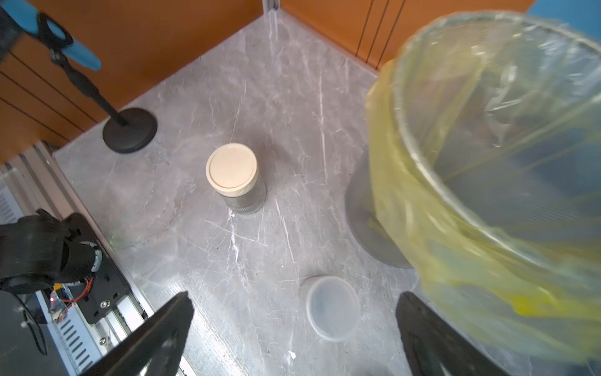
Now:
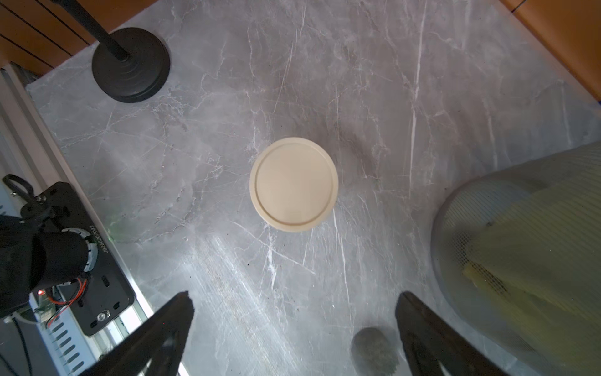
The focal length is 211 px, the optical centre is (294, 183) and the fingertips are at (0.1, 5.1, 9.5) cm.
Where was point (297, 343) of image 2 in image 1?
[258, 299]
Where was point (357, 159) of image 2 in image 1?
[288, 165]
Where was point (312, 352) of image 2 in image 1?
[270, 304]
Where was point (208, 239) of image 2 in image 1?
[187, 235]
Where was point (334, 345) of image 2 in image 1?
[286, 295]
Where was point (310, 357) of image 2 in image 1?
[268, 308]
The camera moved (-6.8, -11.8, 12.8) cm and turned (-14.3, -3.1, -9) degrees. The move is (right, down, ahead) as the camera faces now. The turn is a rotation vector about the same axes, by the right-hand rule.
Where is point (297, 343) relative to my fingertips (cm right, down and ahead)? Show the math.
In image 1: (258, 299)
Lens distortion: small
With the camera's turn undone = (258, 299) rotated by (14.3, 3.1, 9) degrees = (260, 232)
Parallax in y = 232 - 343 = -111 px
Pixels from centre = 232 - 183 = 49 px
Depth = (focal length * move down - pixels from centre * move ahead) / parallax = (211 * (-11.8) - 49 * 12.8) / (-111) = (-2489.8 - 627.2) / (-111) = -3117 / (-111) = 28.1 cm
Right of the camera ≈ 0.5 cm
Down from the camera ≈ 20.0 cm
From the fingertips = (right, down, depth) - fingertips = (0.5, 20.0, 28.1) - (0.1, 5.1, 9.5) = (0.4, 14.9, 18.6) cm
Between the fingers? no
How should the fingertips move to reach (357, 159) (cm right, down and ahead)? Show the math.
In image 1: (288, 165)
Lens distortion: small
With the camera's turn undone = (288, 165) rotated by (14.3, 3.1, 9) degrees = (307, 110)
Parallax in x = 307 - 357 = -50 px
Pixels from centre = 307 - 294 = 13 px
Depth = (focal length * move right - pixels from centre * move ahead) / parallax = (211 * (-6.8) - 13 * 12.8) / (-50) = (-1434.8 - 166.4) / (-50) = -1601.2 / (-50) = 32.0 cm
Right of the camera ≈ 9.6 cm
Down from the camera ≈ -3.4 cm
From the fingertips = (right, down, depth) - fingertips = (9.6, -3.4, 32.0) - (0.1, 5.1, 9.5) = (9.5, -8.5, 22.5) cm
Between the fingers? no
